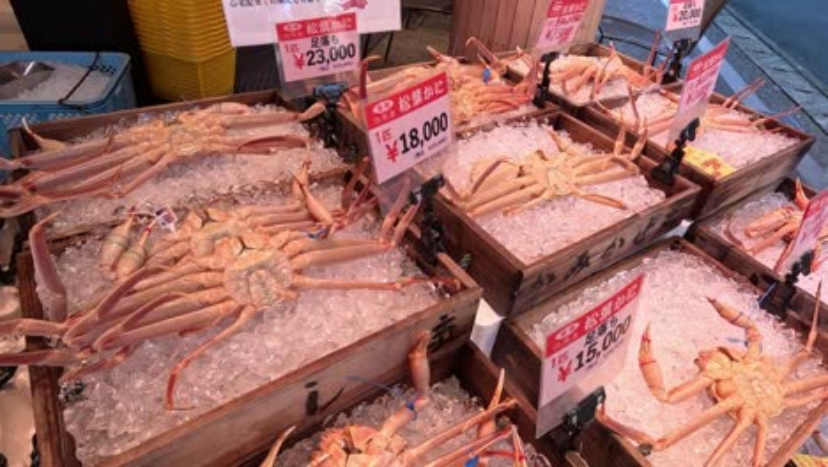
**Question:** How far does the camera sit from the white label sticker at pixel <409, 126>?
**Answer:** It's roughly 872 millimeters from the lens.

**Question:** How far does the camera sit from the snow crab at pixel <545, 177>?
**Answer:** It's roughly 1135 millimeters from the lens.

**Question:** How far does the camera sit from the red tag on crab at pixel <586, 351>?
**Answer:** It's roughly 731 millimeters from the lens.

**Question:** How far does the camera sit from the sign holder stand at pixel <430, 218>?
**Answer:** It's roughly 885 millimeters from the lens.

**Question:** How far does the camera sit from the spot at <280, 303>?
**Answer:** It's roughly 862 millimeters from the lens.

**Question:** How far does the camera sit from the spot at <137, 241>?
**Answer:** It's roughly 883 millimeters from the lens.

